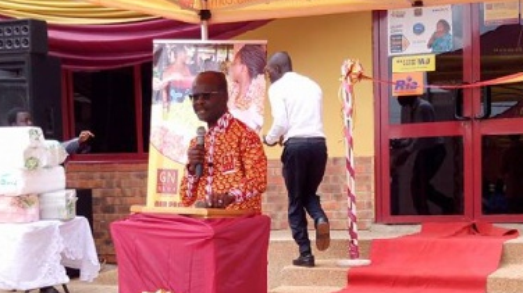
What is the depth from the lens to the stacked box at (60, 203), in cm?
788.3
